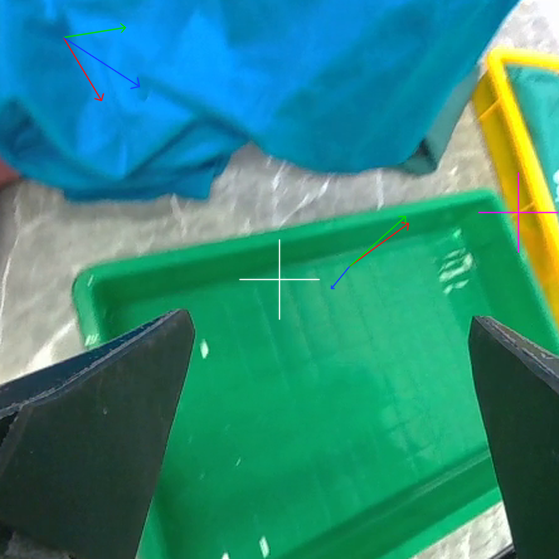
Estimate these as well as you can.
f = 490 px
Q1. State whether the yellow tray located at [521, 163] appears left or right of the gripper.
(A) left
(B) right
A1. B

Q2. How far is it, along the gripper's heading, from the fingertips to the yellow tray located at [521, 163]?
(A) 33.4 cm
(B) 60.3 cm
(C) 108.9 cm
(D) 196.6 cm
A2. A

